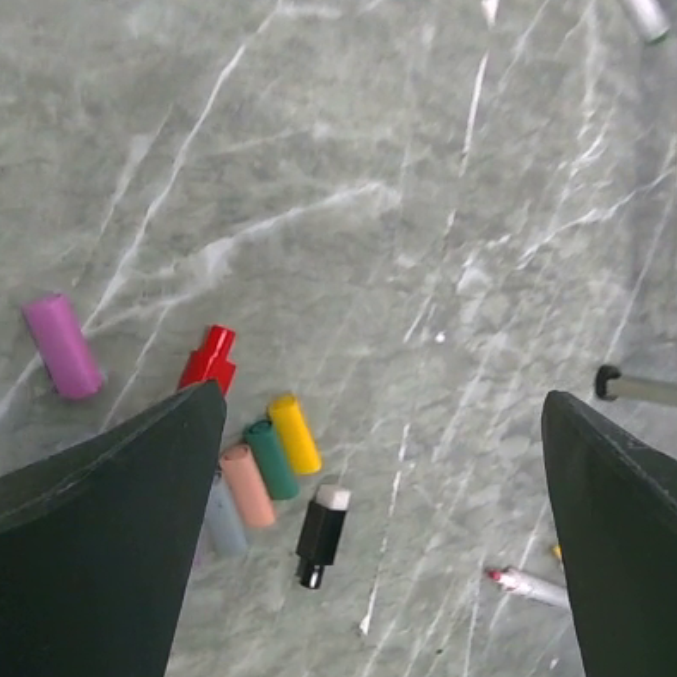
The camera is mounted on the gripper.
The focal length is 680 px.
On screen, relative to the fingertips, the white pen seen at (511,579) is lower.
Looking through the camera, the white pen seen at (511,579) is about 37.4 cm away.
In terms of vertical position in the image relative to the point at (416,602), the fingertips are further up.
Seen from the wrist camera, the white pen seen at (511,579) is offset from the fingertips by 6.3 cm right.
